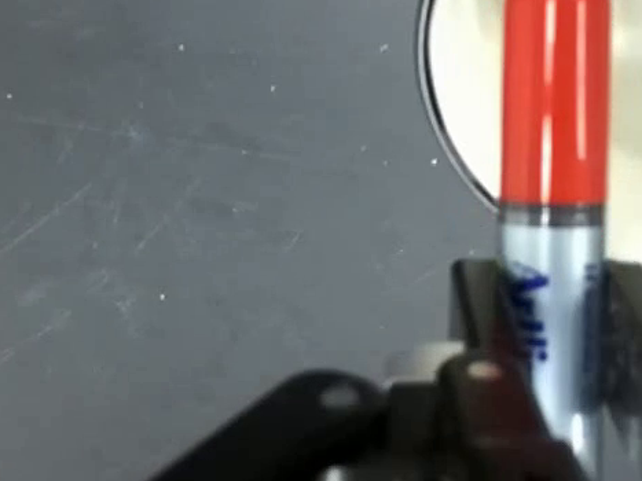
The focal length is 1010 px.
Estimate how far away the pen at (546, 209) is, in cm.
16.4
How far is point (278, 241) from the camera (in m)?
0.342
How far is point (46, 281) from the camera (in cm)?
37.5
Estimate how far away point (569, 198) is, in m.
0.161
